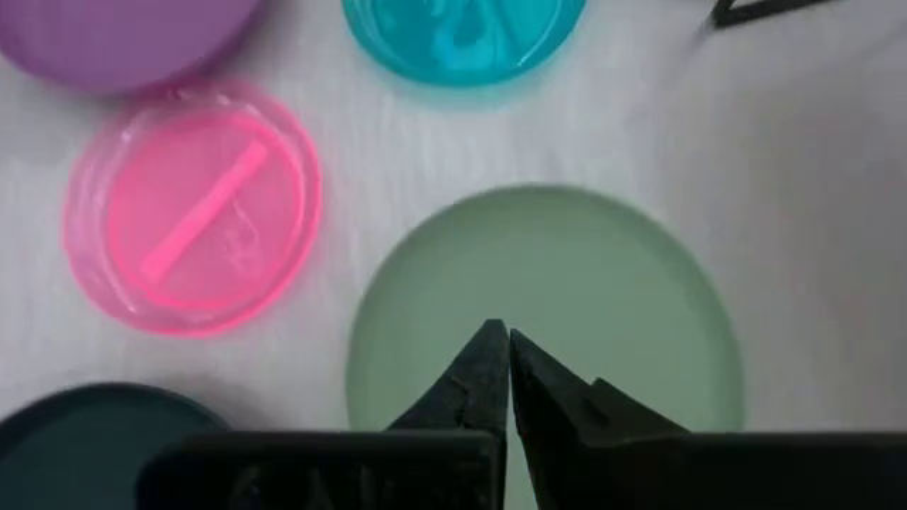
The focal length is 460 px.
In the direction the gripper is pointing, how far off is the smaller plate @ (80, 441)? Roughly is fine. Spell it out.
Four inches.
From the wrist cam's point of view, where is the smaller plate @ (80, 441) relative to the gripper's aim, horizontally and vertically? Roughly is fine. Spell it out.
Left: eight inches, then down: five inches.
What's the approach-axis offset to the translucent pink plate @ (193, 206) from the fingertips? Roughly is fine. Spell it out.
Seven inches.
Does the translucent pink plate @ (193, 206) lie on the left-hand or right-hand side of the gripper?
Left.
